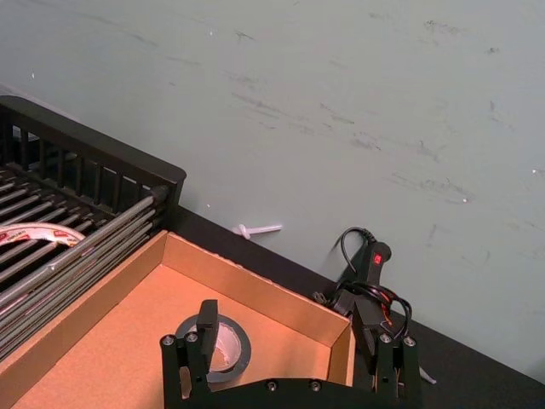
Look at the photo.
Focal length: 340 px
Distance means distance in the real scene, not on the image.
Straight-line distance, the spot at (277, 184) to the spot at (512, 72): 0.246 m.
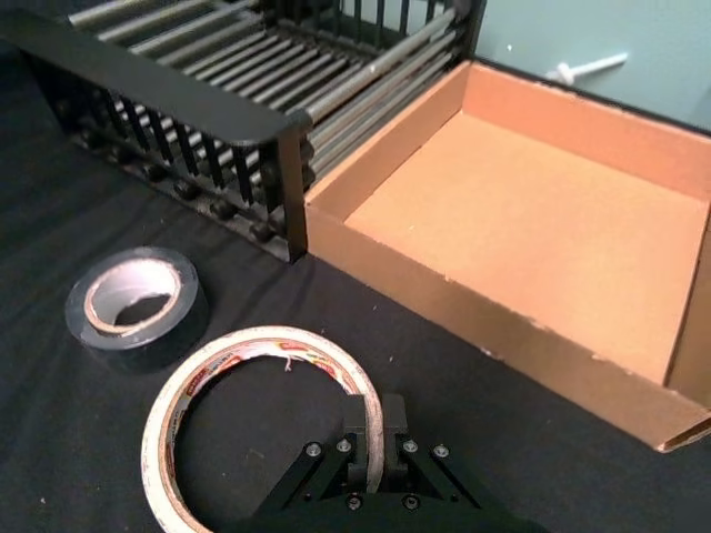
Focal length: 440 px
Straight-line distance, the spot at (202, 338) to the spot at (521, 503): 0.160 m.
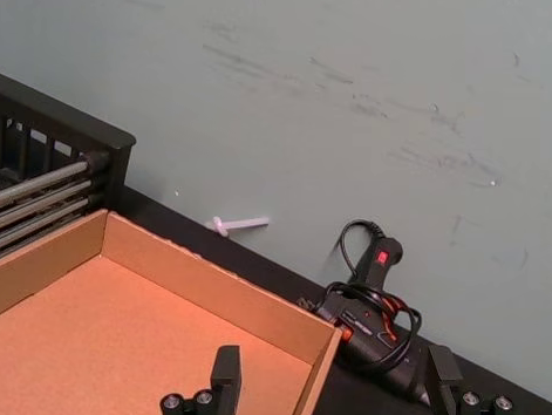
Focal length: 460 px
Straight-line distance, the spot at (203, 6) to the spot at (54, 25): 0.166 m.
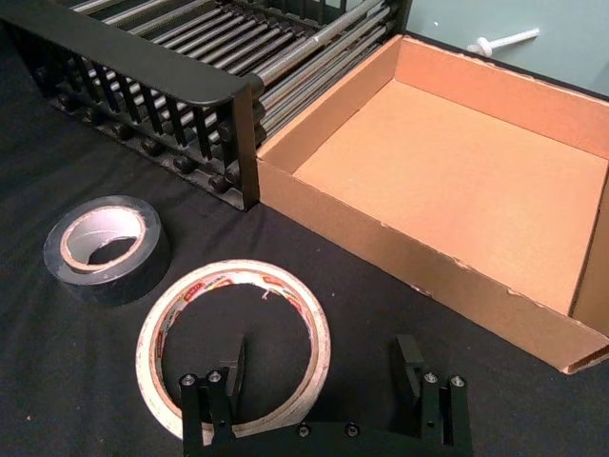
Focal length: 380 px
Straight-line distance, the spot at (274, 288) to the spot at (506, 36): 0.359 m.
